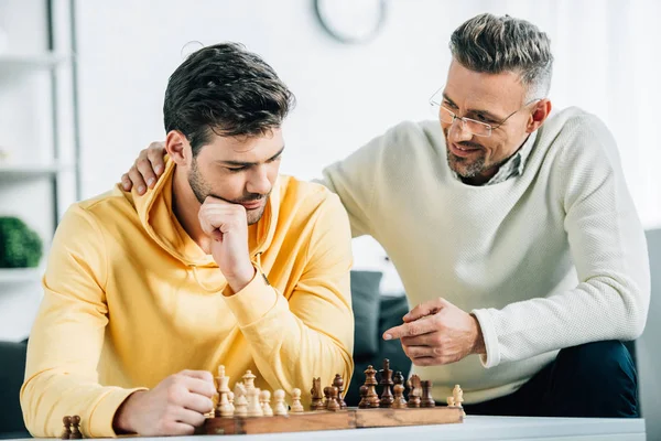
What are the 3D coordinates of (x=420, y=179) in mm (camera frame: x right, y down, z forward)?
(231, -106, 2312)

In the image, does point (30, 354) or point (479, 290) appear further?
point (479, 290)

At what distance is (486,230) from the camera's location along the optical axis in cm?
223

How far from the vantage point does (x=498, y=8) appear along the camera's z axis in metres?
5.16

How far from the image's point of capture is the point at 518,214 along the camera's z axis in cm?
223

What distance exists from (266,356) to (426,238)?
28.8 inches

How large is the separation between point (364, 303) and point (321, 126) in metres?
1.83

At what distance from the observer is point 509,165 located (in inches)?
88.5

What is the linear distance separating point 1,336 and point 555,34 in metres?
3.22

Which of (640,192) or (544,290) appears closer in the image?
(544,290)

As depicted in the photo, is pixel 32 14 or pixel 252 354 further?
pixel 32 14

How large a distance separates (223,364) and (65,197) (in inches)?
111

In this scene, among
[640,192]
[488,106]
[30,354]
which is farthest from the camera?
[640,192]

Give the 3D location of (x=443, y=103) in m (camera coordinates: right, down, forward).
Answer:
(0.28, -0.29, 2.21)

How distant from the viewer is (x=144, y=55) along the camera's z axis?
4.54 m

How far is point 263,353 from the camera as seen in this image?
1672 millimetres

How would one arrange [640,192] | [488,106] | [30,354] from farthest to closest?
[640,192] > [488,106] > [30,354]

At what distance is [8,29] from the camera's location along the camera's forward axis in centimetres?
439

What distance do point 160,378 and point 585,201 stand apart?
106 cm

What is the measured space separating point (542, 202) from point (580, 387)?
490mm

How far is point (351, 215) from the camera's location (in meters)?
2.43

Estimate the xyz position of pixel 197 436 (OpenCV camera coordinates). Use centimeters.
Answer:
(-19, 31, 129)

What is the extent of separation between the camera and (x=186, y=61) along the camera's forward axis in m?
1.81
